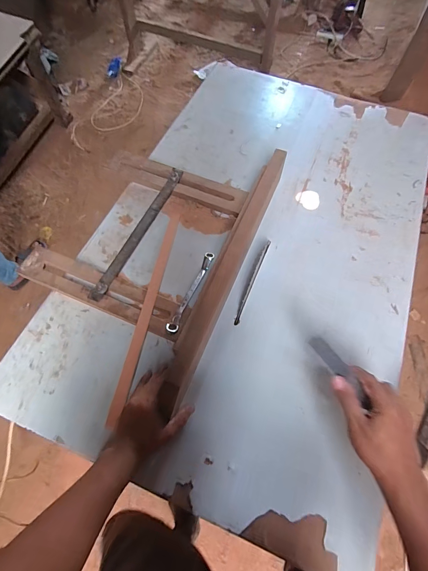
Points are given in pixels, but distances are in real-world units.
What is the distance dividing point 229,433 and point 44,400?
346 mm

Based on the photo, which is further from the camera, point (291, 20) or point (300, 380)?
point (291, 20)

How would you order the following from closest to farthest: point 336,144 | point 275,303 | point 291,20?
point 275,303
point 336,144
point 291,20

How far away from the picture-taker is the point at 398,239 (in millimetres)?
768

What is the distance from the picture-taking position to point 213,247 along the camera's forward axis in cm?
75.3

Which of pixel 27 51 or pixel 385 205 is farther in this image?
pixel 27 51

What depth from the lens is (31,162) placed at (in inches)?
70.03

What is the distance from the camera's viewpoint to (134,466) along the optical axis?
489 millimetres

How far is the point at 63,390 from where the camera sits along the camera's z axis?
60.2cm

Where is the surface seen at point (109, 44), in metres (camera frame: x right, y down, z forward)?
(-0.673, -1.554, 2.052)

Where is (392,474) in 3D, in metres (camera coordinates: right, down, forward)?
(0.219, 0.232, 0.390)

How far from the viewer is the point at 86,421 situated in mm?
578

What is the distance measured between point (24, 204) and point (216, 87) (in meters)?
1.306

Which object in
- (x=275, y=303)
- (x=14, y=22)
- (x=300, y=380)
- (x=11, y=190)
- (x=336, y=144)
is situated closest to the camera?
(x=300, y=380)

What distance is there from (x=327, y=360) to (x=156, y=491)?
1.133ft

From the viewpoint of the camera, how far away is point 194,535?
1096mm

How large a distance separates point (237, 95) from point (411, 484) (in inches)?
41.49

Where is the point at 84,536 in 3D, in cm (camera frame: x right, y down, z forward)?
(-16.4, 31.6, 40.1)

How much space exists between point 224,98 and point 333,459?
1.002 metres

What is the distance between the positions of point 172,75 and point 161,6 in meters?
0.632

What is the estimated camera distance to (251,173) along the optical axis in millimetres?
839

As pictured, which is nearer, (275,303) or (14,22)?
(275,303)

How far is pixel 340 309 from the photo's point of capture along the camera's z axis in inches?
27.24
